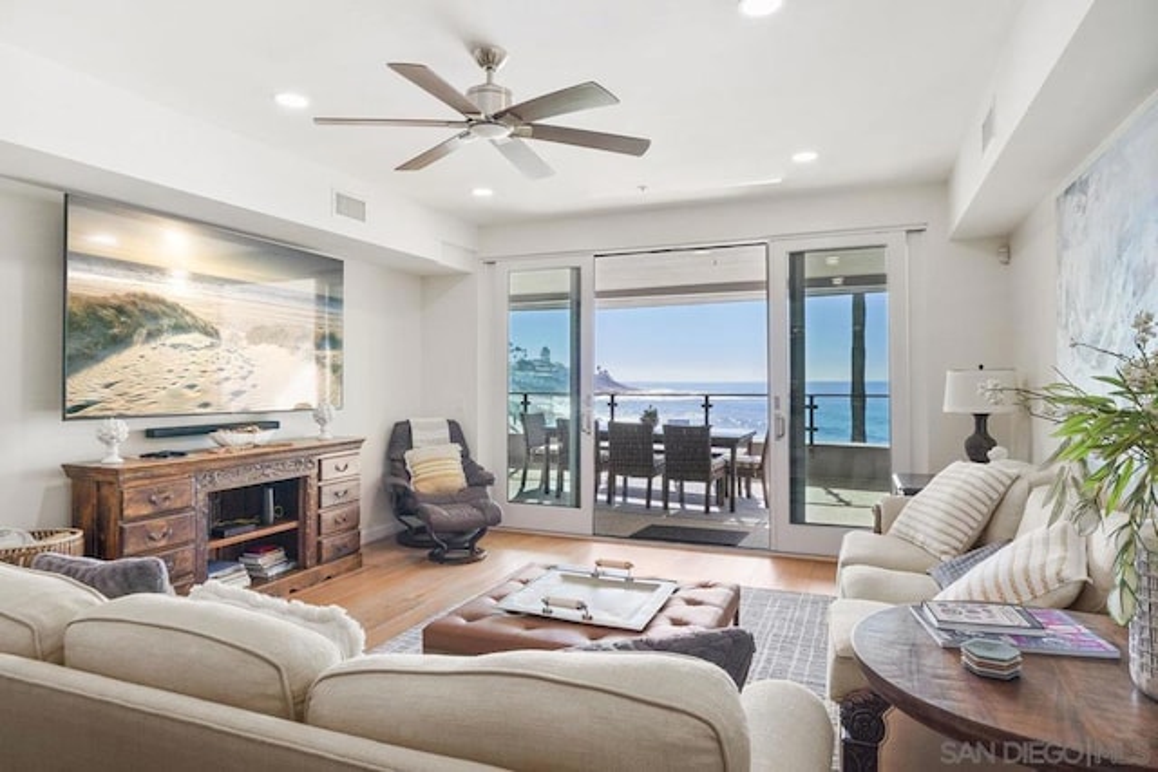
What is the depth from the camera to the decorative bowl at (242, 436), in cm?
385.0
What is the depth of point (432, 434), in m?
5.41
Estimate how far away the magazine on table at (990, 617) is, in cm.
158.0
